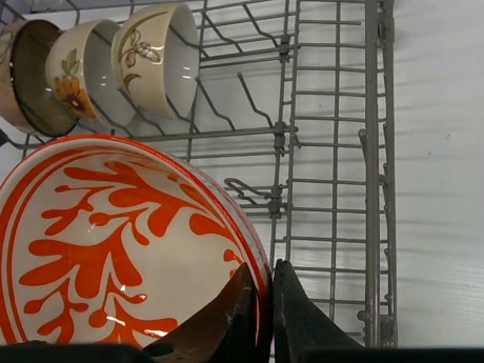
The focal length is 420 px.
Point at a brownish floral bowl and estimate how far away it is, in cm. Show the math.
Location: (21, 97)
Edge pixels: (15, 23), (36, 133)
Size in the image = √((36 - 15)² + (133 - 23)²) = 112 px
True size ≈ 11.3 cm
Depth = focal length · true size / size in the image = 420 · 11.3 / 112 = 42.4 cm
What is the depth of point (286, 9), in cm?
49.3
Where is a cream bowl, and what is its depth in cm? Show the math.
Location: (155, 51)
Edge pixels: (155, 5), (155, 113)
Size in the image = 113 - 5 = 108 px
True size ≈ 9.9 cm
Depth = focal length · true size / size in the image = 420 · 9.9 / 108 = 38.5 cm
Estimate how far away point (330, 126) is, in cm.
44.8
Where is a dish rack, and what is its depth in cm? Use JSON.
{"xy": [287, 124], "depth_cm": 46.0}
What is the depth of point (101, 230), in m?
0.180
